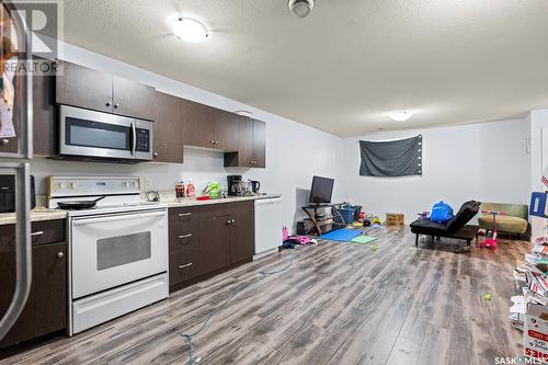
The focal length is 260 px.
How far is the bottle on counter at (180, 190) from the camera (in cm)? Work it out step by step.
Endpoints: (180, 180), (181, 198)
Physical size ≈ 22.5 cm
Size in the image = √((181 - 180)² + (198 - 180)²) = 18 px
Depth = focal length · physical size / size in the image = 260 · 22.5 / 18 = 325.0 cm
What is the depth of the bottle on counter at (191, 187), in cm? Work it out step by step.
Endpoints: (191, 179), (191, 197)
Physical size ≈ 24.1 cm
Size in the image = 197 - 179 = 18 px
Depth = focal length · physical size / size in the image = 260 · 24.1 / 18 = 348.1 cm
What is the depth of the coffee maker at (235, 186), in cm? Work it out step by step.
Endpoints: (234, 175), (234, 196)
Physical size ≈ 32.6 cm
Size in the image = 196 - 175 = 21 px
Depth = focal length · physical size / size in the image = 260 · 32.6 / 21 = 403.6 cm
